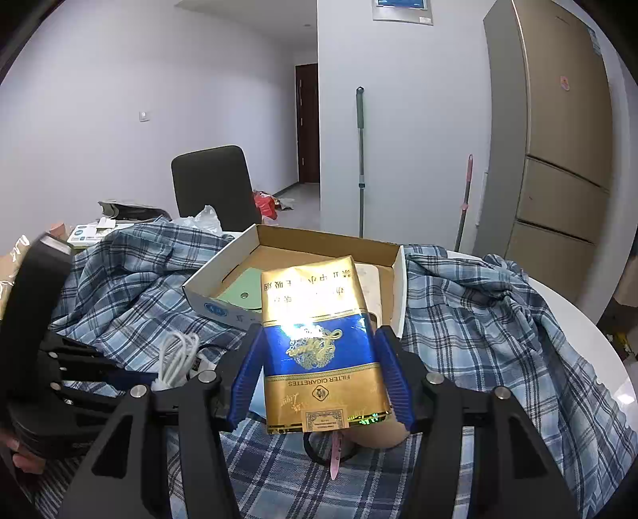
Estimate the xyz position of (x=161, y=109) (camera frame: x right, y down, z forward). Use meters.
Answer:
(-1.221, -1.224, 1.322)

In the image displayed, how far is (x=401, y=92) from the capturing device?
97.4 centimetres

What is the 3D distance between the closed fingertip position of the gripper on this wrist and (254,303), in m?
0.17

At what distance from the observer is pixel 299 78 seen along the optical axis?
10.390 ft

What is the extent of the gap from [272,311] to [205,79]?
2.54 meters

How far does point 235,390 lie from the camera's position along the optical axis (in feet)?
0.24

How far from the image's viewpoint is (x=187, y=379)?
0.17 metres

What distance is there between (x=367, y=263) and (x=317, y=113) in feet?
12.87

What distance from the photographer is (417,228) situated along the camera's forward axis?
1.31 meters

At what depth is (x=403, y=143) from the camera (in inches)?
43.80

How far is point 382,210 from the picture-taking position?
1.33 meters

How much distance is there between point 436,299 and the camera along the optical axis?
0.28 metres

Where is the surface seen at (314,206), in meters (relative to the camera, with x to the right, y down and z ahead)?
(-0.044, -0.758, 3.032)

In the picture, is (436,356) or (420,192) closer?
(436,356)

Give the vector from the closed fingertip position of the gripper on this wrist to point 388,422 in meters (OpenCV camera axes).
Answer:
(0.050, 0.075, 0.015)

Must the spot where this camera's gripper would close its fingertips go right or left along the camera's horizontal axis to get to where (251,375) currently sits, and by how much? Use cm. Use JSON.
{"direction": "left", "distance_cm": 2.8}

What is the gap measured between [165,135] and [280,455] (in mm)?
2126

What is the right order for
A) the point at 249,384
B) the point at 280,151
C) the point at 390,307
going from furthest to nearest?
the point at 280,151 → the point at 390,307 → the point at 249,384

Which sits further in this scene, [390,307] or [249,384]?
[390,307]

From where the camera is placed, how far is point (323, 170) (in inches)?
52.26

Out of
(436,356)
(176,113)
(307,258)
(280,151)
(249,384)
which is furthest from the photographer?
(280,151)

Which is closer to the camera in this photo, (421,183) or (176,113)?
(421,183)

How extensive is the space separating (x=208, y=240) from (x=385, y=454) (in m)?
0.38

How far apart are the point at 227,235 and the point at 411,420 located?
1.418 ft

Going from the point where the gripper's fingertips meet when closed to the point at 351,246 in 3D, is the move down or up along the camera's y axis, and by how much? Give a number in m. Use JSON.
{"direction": "up", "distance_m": 0.067}

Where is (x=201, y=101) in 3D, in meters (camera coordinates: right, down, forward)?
(-1.068, -1.515, 1.687)

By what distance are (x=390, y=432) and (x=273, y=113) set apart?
3.60m
